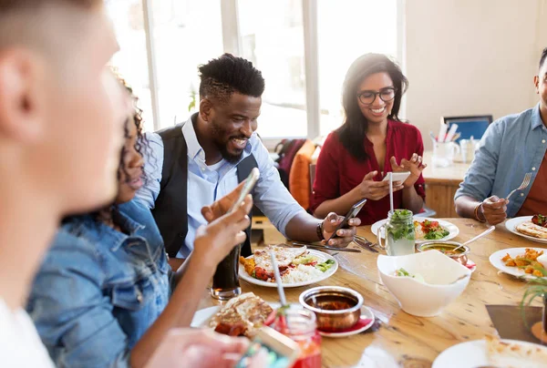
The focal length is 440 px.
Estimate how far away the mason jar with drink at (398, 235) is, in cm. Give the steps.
Edge pixels: (396, 209), (396, 255)
Actual span parallel to the image plane ≈ 15.1 cm
Apparent span = 255 − 209 = 46 px
Depth = focal length × actual span / apparent span = 440 × 15.1 / 46 = 144.4 cm
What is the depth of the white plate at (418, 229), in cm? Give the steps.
Edge pixels: (373, 223), (458, 234)
Actual span parallel to the image plane ≈ 34.8 cm
Apparent span = √((458 − 373)² + (234 − 223)²) = 86 px
Depth = focal length × actual span / apparent span = 440 × 34.8 / 86 = 178.0 cm
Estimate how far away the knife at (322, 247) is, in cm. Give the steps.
Edge pixels: (291, 244), (360, 251)
Actual span parallel to the image plane ≈ 25.7 cm
Apparent span = √((360 − 291)² + (251 − 244)²) = 69 px
Depth = focal length × actual span / apparent span = 440 × 25.7 / 69 = 163.9 cm
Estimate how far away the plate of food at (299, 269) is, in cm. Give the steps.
Edge pixels: (239, 265), (338, 269)
Actual span parallel to the image plane ≈ 31.5 cm
Apparent span = √((338 − 239)² + (269 − 265)²) = 99 px
Depth = focal length × actual span / apparent span = 440 × 31.5 / 99 = 140.0 cm
